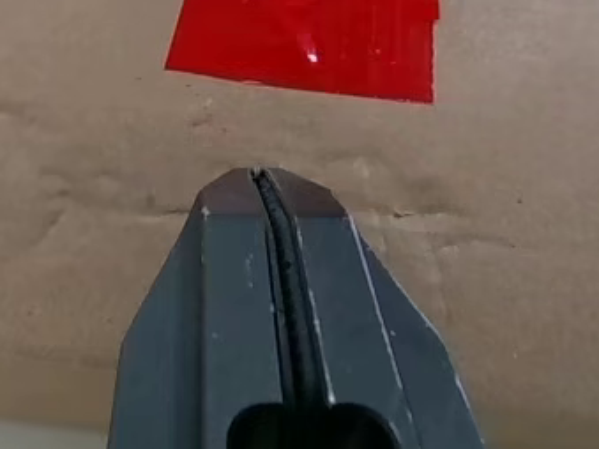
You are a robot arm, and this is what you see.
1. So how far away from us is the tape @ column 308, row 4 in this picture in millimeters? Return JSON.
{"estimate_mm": 117}
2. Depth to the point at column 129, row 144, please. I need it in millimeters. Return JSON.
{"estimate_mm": 104}
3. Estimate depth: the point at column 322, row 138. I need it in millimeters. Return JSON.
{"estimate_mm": 107}
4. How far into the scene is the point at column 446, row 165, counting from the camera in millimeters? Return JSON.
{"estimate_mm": 106}
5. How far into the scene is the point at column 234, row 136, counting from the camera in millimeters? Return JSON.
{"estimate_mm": 106}
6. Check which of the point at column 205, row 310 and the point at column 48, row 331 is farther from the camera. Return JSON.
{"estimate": "point at column 48, row 331"}
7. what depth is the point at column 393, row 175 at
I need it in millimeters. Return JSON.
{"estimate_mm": 105}
